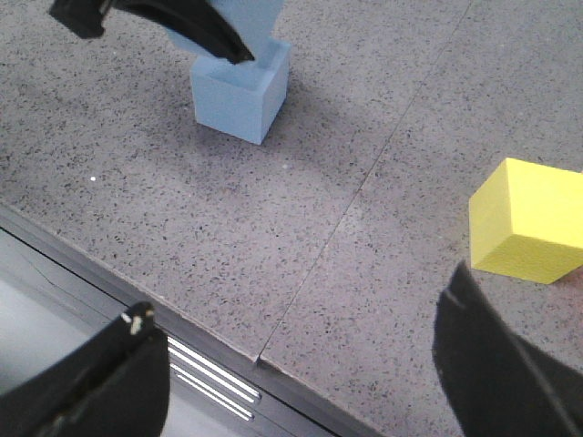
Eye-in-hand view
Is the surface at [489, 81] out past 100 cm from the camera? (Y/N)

N

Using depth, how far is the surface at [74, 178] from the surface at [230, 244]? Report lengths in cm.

approximately 12.9 cm

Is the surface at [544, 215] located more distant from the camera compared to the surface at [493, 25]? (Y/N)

N

